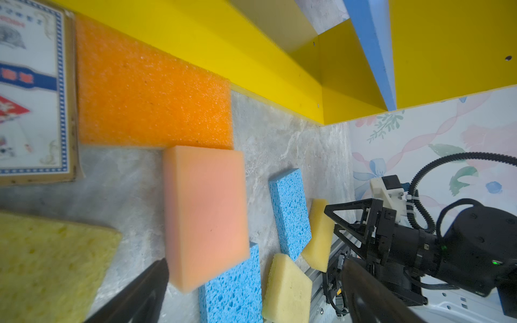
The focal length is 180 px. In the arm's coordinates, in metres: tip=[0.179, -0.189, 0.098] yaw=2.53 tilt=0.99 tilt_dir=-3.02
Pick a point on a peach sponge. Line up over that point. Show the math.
Peach sponge: pixel (205, 212)
Spot straight below the gripper: (190, 247)
Offset right in the picture ≈ 0.012 m
Offset up in the picture ≈ 0.023 m
Picture right, in the arm's axes = (cos(yaw), sin(yaw)) = (cos(2.53), sin(2.53)) = (-0.819, 0.574)
Picture up, in the arm's axes = (-sin(yaw), cos(yaw)) = (-0.574, -0.819)
Move = offset right · picture right + offset up · picture up = 0.012 · (-0.819, 0.574) + 0.023 · (-0.574, -0.819) = (-0.023, -0.012) m
New position = tip + move = (0.179, -0.189) + (-0.023, -0.012) = (0.156, -0.201) m
Length of the move = √((-0.023)² + (-0.012)²) = 0.026 m
Lined up to begin with (within 0.02 m)? 0.026 ≥ 0.02, so no
